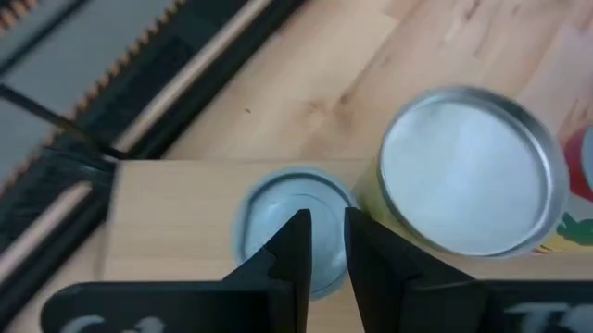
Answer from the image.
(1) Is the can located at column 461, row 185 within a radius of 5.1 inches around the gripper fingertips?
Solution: yes
